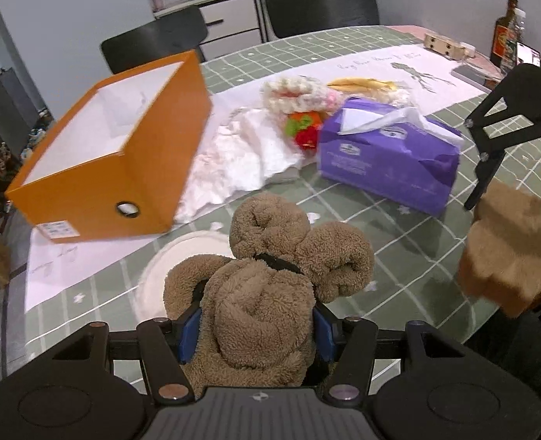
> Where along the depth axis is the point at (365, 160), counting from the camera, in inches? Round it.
approximately 11 inches
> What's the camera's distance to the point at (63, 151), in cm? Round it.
approximately 36 centimetres
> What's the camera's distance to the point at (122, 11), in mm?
approximately 1287 millimetres
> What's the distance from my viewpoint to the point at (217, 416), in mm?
approximately 49 millimetres
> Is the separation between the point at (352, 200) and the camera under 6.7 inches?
nope
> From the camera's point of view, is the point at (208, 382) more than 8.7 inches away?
nope
